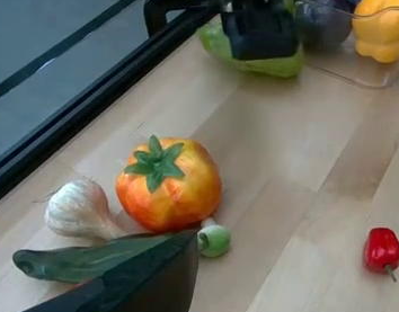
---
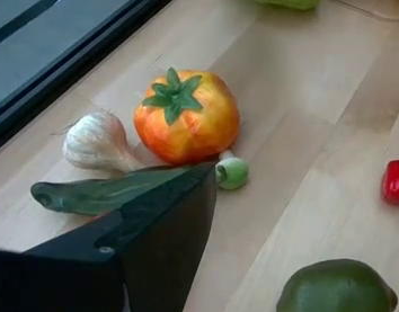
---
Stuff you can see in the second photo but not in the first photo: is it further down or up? down
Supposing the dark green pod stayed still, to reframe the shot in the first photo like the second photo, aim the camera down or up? down
